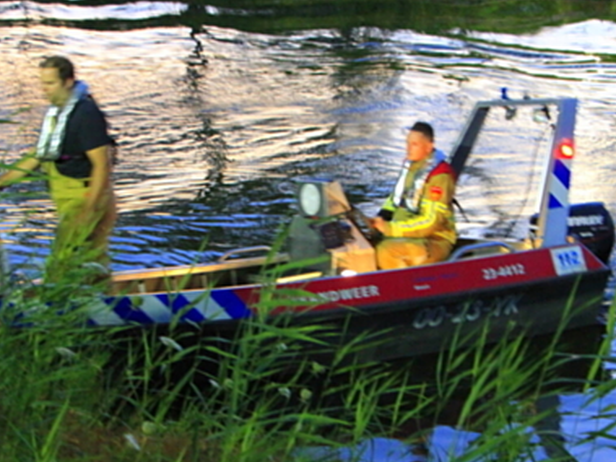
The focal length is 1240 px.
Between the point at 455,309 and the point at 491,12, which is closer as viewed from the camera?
the point at 455,309

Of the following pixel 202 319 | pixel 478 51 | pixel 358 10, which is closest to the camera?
pixel 202 319

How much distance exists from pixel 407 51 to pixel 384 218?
1274 cm

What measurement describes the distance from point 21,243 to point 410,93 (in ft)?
31.0

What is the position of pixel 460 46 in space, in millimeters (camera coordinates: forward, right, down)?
(21709, 2671, -3221)

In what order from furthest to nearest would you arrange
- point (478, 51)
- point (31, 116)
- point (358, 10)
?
1. point (358, 10)
2. point (478, 51)
3. point (31, 116)

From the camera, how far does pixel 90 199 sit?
802cm

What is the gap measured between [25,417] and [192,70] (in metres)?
15.6

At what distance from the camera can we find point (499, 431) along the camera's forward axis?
4.77m

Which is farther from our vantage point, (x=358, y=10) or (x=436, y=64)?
(x=358, y=10)

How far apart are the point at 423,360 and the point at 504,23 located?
15993 millimetres

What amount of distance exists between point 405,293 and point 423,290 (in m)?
0.14

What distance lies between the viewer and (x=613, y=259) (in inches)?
429

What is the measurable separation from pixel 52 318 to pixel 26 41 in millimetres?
17744

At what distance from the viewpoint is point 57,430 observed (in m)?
4.73

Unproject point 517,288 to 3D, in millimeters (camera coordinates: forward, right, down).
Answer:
(8671, 1475, 406)

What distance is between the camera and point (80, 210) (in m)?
8.11

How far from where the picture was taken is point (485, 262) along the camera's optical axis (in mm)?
8549

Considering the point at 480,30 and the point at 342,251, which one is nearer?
the point at 342,251

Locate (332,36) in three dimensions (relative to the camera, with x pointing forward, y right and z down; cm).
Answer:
(2270, 45, -354)

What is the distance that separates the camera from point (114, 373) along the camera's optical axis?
7471 millimetres

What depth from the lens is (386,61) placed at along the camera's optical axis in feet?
67.6

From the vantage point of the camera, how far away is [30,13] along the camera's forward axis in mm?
25437
